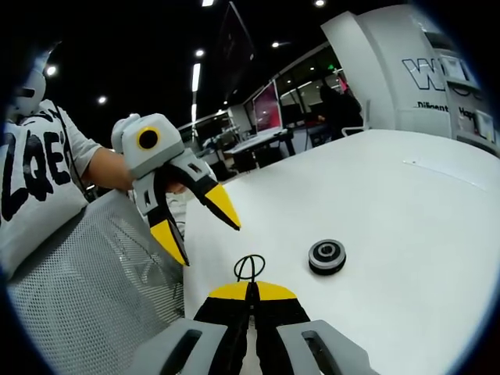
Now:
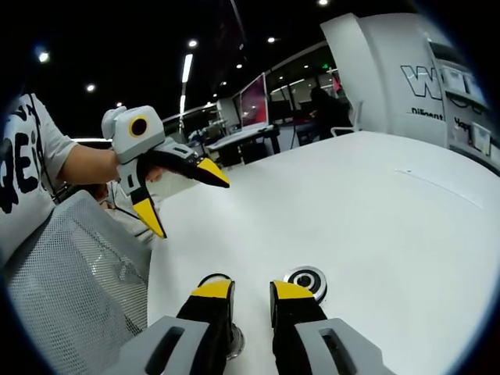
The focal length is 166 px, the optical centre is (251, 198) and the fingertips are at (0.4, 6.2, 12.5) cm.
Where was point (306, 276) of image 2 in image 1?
[329, 246]
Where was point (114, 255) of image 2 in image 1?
[144, 253]
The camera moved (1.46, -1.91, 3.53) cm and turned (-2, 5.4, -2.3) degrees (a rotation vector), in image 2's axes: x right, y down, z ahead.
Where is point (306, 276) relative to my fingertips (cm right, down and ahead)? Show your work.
Match in image 1: (329, 246)
Lens distortion: too large to triangulate
Depth by eye ≈ 13.5 cm
Right of the camera ≈ 5.1 cm
Down from the camera ≈ 7.3 cm
Offset = (right, down, depth) − fingertips = (5.1, 7.3, 13.5) − (0.4, 6.2, 12.5) = (4.7, 1.1, 1.0) cm
Between the fingers? maybe
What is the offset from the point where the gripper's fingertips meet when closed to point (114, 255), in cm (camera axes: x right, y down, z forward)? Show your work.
Match in image 1: (144, 253)
Lens distortion: too large to triangulate
Depth by eye ≈ 18.2 cm
Right of the camera ≈ -21.6 cm
Down from the camera ≈ 9.1 cm
Offset = (right, down, depth) − fingertips = (-21.6, 9.1, 18.2) − (0.4, 6.2, 12.5) = (-22.0, 2.9, 5.7) cm
Between the fingers? no
